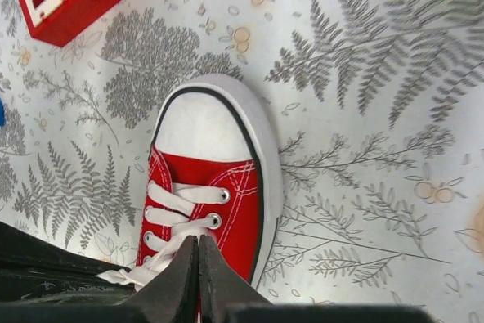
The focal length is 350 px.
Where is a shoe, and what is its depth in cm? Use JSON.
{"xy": [216, 191], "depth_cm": 21.0}
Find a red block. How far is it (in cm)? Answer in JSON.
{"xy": [59, 18], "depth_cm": 27.3}
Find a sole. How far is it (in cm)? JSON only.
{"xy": [222, 83], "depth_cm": 20.8}
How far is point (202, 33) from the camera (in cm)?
25.0
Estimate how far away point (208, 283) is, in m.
0.093
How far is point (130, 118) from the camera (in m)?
0.286
